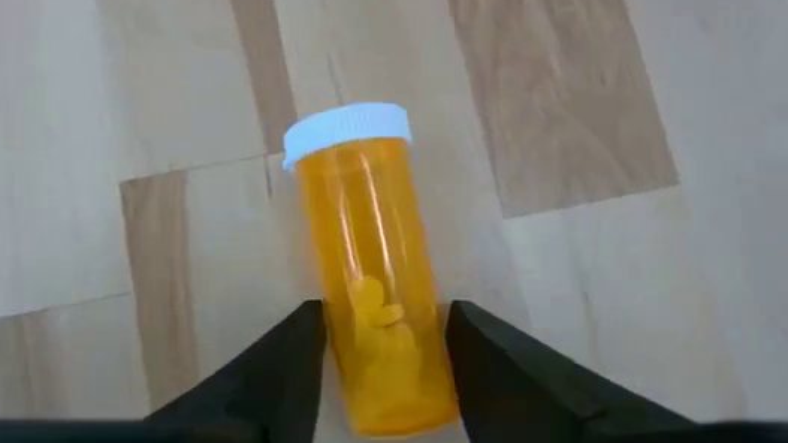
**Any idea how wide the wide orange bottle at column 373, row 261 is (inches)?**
0.8 inches

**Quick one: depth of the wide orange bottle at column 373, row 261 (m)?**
0.090 metres

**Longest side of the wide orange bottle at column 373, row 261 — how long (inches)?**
2.4 inches

